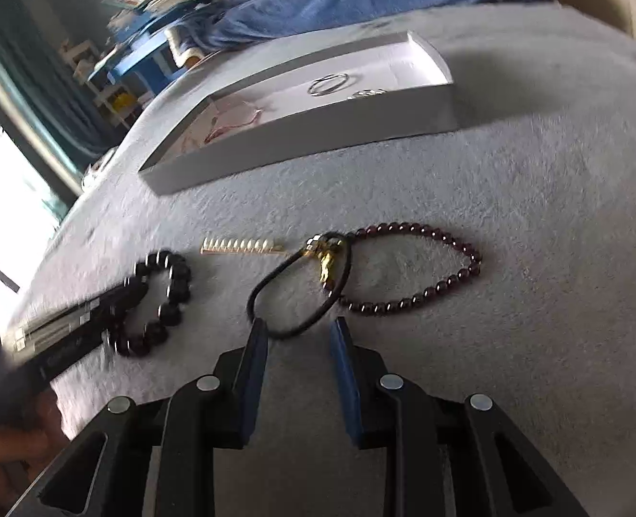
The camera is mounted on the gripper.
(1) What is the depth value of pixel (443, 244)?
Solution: The distance between the lens and pixel (443, 244) is 0.130 m.
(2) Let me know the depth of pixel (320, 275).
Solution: Pixel (320, 275) has a depth from the camera of 0.145 m.
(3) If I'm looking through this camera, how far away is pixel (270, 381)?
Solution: From the viewpoint of this photo, pixel (270, 381) is 0.118 m away.
